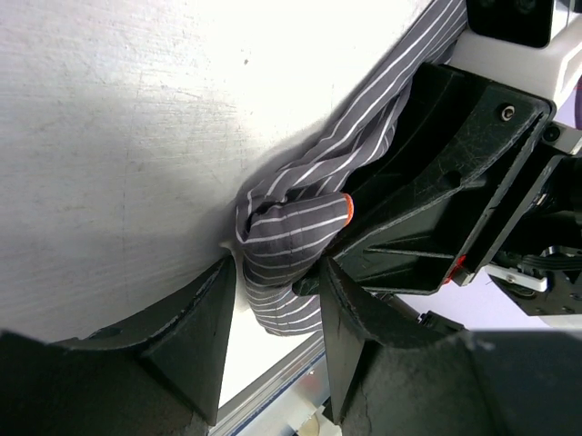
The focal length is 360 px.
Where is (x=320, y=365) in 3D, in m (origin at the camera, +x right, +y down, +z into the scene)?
(0.045, 0.204, 0.508)

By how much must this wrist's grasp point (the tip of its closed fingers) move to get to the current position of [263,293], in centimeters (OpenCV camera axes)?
(-0.6, 1.3, 0.3)

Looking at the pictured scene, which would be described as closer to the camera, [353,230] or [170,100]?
[170,100]

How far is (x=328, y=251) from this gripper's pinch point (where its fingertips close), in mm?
23

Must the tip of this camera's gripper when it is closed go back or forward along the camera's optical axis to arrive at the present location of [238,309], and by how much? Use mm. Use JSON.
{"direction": "forward", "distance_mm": 38}

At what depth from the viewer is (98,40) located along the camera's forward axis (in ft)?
0.217

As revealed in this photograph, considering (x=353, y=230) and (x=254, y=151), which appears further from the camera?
(x=353, y=230)

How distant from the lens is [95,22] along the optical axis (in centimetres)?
6.4

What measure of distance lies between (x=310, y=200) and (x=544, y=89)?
0.367 feet

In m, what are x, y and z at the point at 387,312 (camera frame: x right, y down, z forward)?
(0.024, 0.022, 0.087)

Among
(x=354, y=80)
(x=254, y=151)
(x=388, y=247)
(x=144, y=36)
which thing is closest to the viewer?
(x=144, y=36)

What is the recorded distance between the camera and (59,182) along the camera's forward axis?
0.250 ft

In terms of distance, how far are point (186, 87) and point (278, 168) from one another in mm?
57

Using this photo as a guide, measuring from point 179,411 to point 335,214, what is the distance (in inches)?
3.31

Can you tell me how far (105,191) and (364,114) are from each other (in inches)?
4.27

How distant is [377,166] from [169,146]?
4.17 inches

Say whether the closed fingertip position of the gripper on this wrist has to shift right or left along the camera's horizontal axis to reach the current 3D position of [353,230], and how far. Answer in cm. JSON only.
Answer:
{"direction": "right", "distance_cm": 3.3}

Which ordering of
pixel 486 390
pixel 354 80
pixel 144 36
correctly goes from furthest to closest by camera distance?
pixel 354 80 → pixel 144 36 → pixel 486 390

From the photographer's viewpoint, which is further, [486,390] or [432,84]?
[432,84]

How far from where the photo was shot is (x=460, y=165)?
14.8cm

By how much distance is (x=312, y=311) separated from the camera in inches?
6.73

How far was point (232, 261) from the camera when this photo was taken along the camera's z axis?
0.475 ft

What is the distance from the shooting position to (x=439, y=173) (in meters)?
0.153

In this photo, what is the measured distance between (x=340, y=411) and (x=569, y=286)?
0.768 feet

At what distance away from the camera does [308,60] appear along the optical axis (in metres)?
0.115

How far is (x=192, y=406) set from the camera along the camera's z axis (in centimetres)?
8.5

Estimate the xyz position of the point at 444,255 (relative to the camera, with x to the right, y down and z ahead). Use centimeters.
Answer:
(7.5, 1.6, 17.3)
